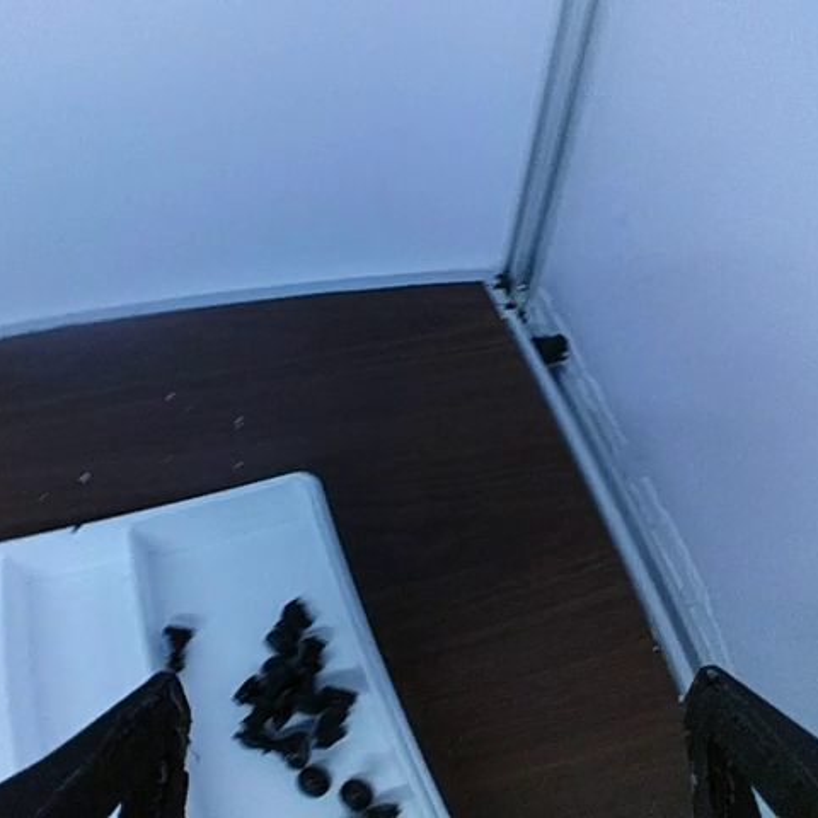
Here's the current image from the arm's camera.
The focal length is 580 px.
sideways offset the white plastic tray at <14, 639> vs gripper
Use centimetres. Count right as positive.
-22.9

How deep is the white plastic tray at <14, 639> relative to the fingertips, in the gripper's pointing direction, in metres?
0.107

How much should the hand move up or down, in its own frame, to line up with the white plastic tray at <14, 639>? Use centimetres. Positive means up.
-12.8

